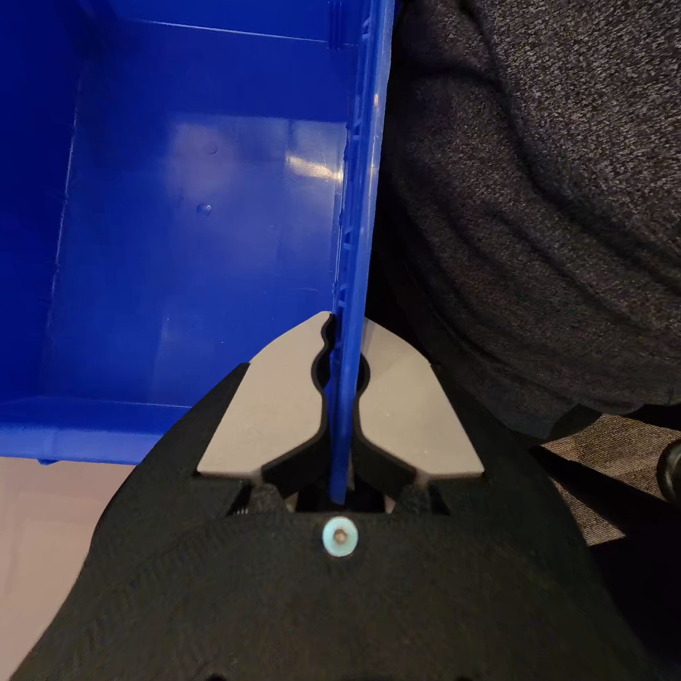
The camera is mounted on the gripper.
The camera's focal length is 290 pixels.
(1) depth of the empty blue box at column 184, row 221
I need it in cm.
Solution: ~19.1 cm.
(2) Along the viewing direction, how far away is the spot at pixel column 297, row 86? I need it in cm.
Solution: ~19.7 cm.
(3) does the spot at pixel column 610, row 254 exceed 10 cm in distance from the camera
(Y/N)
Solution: Y.
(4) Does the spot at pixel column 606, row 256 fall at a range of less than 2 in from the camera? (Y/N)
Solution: N.
